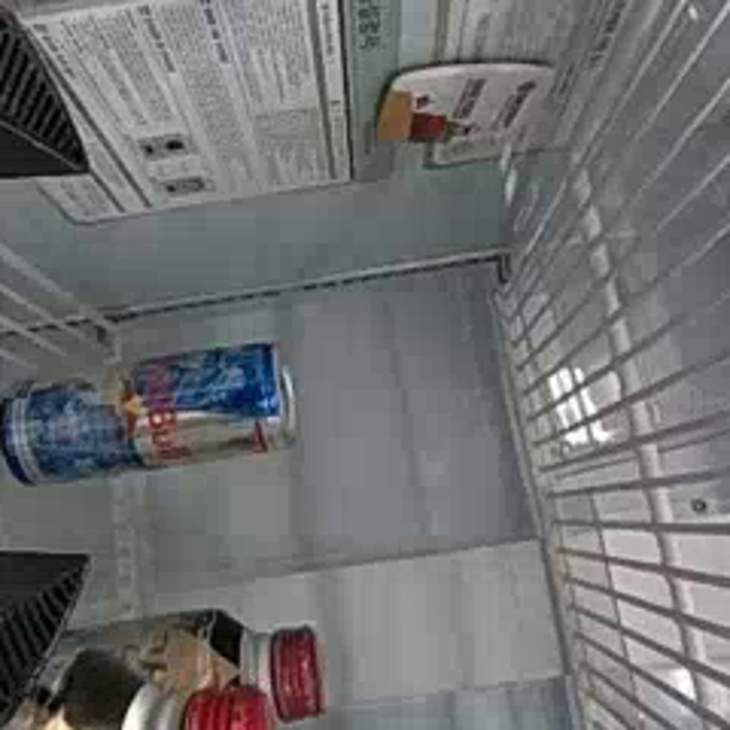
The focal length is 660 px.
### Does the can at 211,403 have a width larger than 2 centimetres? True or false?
True.

